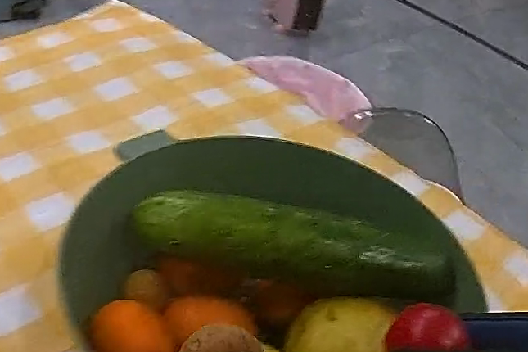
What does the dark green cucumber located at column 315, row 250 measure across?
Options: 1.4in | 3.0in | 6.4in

1.4in

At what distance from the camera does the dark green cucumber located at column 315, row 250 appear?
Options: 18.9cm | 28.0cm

28.0cm

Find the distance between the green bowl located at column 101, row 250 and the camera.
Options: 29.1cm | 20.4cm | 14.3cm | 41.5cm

29.1cm

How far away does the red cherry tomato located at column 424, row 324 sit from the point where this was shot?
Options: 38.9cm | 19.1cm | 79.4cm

19.1cm

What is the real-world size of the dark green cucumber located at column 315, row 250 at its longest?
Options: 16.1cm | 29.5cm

16.1cm

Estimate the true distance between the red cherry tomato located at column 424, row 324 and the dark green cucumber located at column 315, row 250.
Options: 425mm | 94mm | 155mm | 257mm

94mm

